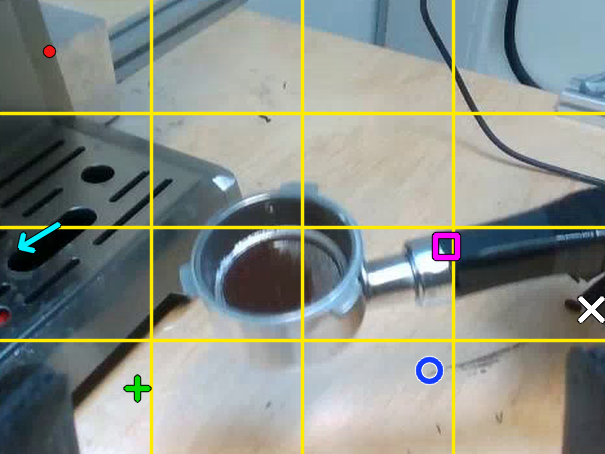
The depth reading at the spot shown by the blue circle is 41.6 cm.
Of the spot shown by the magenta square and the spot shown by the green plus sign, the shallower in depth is the spot shown by the magenta square.
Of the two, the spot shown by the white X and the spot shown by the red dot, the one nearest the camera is the spot shown by the white X.
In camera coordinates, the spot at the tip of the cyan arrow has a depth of 39.9 cm.
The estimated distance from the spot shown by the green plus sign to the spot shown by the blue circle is 15.3 cm.
